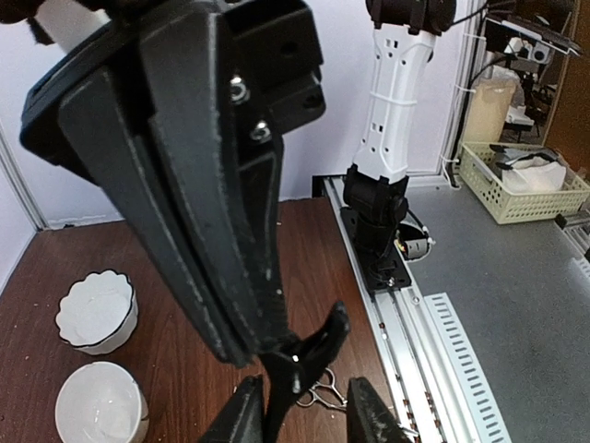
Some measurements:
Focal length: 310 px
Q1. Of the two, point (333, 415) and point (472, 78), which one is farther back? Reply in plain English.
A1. Looks like point (472, 78).

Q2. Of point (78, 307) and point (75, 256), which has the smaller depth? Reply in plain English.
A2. Pretty sure it's point (78, 307).

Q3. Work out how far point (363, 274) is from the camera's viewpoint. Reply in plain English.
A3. 17.9 inches, roughly.

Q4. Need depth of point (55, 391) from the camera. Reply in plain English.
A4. About 11.8 inches.

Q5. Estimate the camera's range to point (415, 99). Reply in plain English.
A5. Estimated at 12.7 inches.

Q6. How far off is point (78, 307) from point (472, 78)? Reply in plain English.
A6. The distance is about 32.4 inches.

